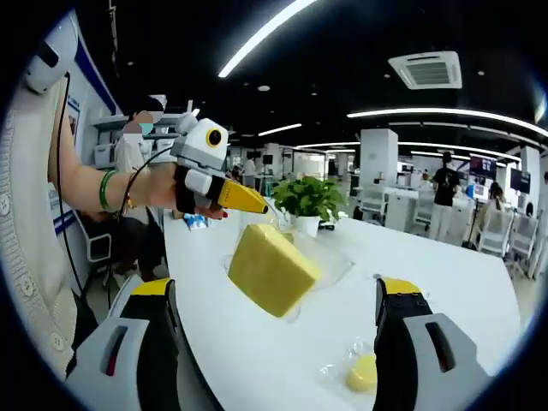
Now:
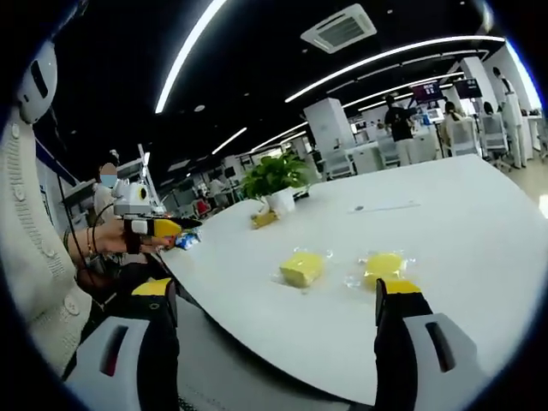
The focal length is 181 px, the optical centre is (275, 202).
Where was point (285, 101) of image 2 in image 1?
[347, 115]
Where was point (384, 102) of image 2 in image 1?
[438, 155]
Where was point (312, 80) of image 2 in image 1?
[380, 107]
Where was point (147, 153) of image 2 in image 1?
[196, 110]
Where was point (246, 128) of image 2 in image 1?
[300, 125]
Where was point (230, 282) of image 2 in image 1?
[217, 301]
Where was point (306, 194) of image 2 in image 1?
[332, 227]
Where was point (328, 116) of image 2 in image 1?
[381, 147]
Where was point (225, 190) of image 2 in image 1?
[256, 174]
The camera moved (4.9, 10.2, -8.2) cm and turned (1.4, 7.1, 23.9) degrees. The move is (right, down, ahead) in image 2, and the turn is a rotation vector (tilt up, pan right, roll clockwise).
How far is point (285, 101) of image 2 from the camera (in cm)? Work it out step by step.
Same point in image 1: (347, 115)
Lens distortion: too large to triangulate
Depth by eye: about 438.4 cm
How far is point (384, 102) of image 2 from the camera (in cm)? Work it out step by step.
Same point in image 1: (438, 155)
Lens distortion: too large to triangulate
Depth by eye: about 496.3 cm
